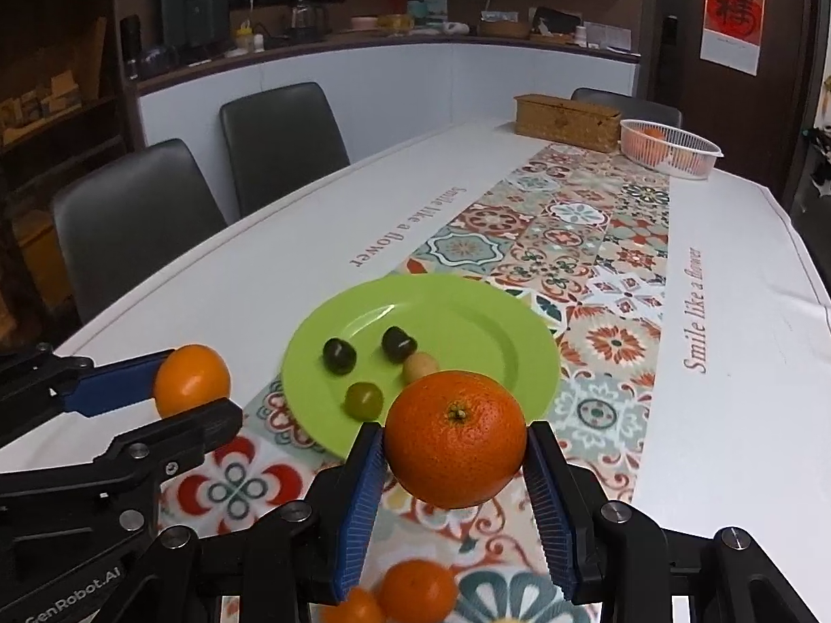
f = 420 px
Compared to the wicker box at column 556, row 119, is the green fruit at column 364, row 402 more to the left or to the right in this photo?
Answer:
left
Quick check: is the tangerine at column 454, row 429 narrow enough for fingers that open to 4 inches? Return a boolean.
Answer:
true
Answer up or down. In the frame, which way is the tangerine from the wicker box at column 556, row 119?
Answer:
down
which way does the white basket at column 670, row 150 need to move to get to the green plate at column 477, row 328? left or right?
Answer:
left
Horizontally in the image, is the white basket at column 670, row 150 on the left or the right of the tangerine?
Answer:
right
